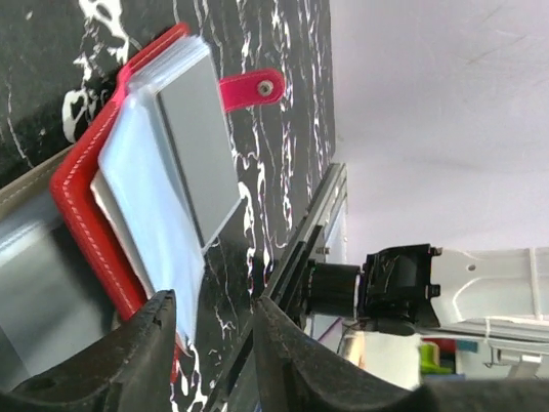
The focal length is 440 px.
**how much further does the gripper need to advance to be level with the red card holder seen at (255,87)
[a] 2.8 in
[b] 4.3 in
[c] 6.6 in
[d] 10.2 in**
c

